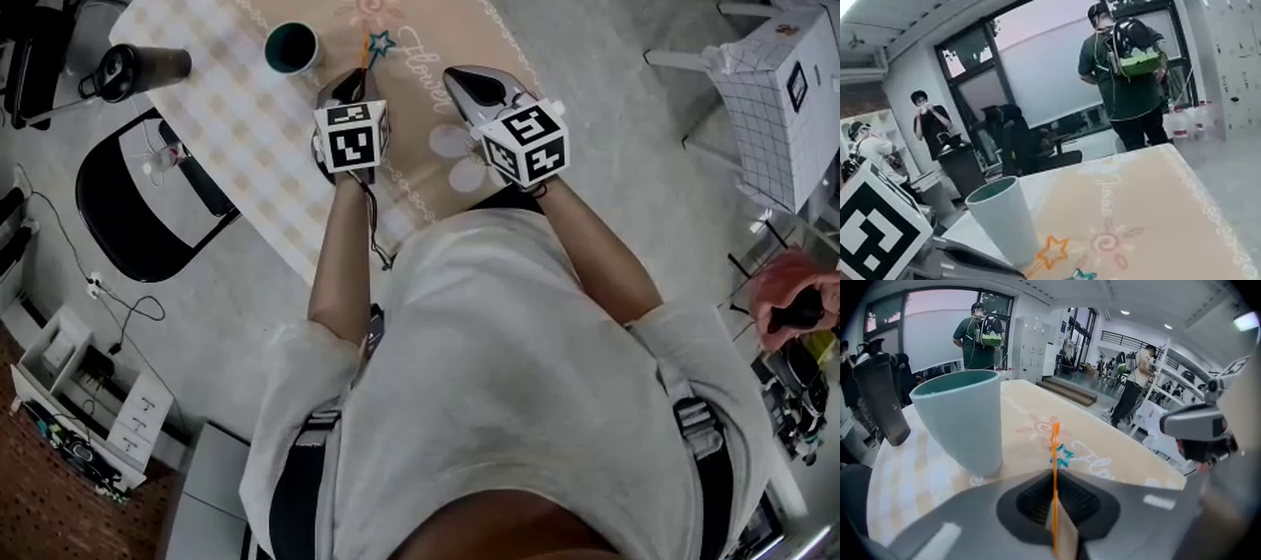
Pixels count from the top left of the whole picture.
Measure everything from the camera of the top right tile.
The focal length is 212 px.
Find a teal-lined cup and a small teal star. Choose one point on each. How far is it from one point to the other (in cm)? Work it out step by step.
Teal-lined cup: at (1001, 213), depth ~ 26.3 cm
Small teal star: at (1080, 273), depth ~ 25.9 cm
Offset in the image plane ~ 12.8 cm
Depth offset = 26.3 - 25.9 = 0.4 cm
Distance = sqrt(offset in the image plane**2 + depth offset**2) = sqrt(12.8**2 + 0.4**2) = 12.8 cm
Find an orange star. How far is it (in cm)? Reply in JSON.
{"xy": [1051, 252], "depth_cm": 31.9}
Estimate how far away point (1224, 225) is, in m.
0.24
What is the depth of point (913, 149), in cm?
306.2
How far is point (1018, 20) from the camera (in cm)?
258.4
